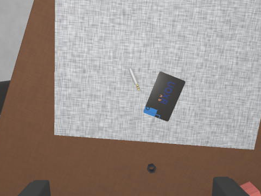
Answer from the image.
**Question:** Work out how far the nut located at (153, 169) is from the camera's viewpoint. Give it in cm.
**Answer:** 38.6 centimeters.

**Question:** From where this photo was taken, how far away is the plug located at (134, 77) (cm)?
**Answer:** 34.8 centimeters.

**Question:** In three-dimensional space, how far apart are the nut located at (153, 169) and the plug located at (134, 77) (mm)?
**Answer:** 194 millimeters.

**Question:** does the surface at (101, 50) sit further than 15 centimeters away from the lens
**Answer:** Yes.

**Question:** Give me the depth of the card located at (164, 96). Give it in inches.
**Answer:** 14.3 inches.

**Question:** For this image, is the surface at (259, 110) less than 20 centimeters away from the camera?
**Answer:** No.

